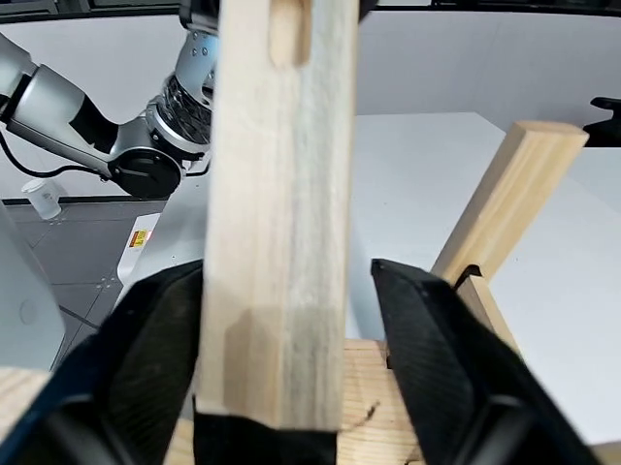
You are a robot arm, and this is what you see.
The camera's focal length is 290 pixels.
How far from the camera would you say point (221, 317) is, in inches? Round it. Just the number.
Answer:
3
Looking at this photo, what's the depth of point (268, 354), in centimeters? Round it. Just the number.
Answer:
8
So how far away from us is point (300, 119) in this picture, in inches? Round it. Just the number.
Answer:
3
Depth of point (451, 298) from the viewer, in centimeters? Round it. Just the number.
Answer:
7
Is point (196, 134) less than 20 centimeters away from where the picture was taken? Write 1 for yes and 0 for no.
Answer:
0
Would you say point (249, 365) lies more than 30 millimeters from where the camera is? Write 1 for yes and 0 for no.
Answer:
1
